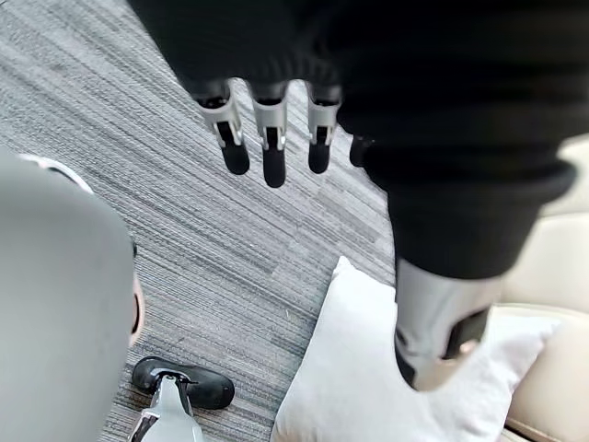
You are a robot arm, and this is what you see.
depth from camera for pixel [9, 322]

103 millimeters

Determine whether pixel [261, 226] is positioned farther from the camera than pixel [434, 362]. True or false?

true

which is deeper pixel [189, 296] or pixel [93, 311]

pixel [189, 296]

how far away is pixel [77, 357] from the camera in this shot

128 millimeters

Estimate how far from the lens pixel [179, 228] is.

589 millimeters

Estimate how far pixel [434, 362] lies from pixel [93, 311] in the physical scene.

145 millimeters

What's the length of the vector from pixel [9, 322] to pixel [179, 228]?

510 millimeters

